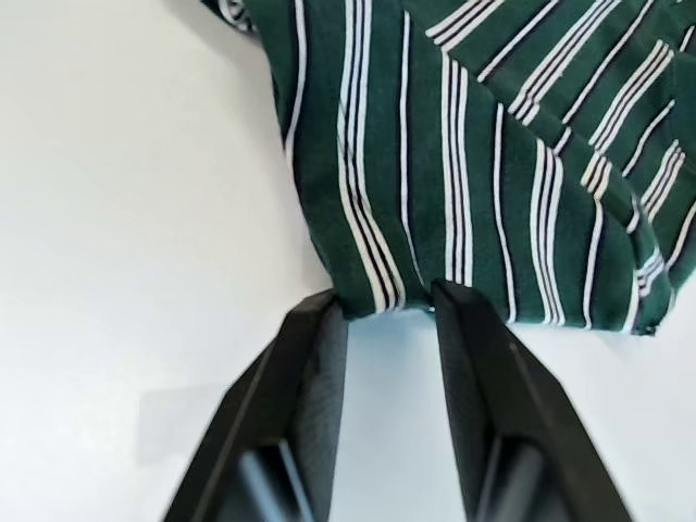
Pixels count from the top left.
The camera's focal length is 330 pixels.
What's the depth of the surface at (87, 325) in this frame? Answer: 9.0 cm
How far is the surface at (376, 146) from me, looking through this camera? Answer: 11.5 cm
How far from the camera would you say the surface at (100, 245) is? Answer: 9.3 cm
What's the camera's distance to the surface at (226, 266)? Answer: 10.2 cm
